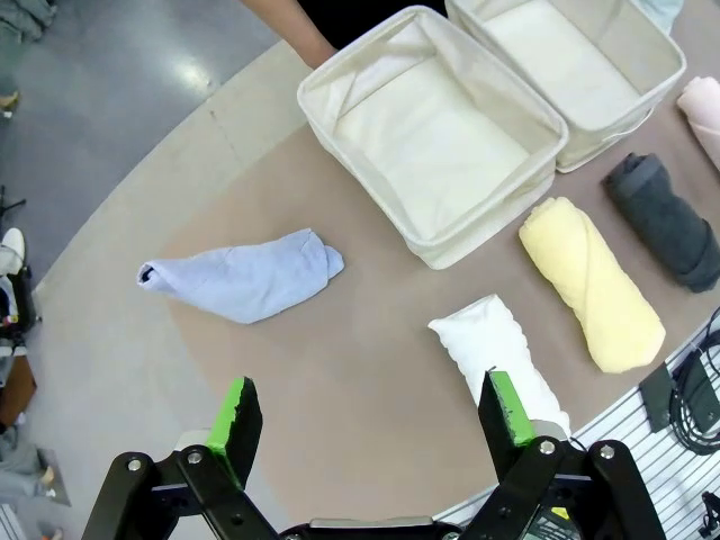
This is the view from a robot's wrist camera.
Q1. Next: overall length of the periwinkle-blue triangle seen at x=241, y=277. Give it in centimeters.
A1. Roughly 22.5 cm

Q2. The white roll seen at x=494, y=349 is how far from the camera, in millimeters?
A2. Roughly 445 mm

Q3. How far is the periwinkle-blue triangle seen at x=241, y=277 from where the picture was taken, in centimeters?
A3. Roughly 49.1 cm

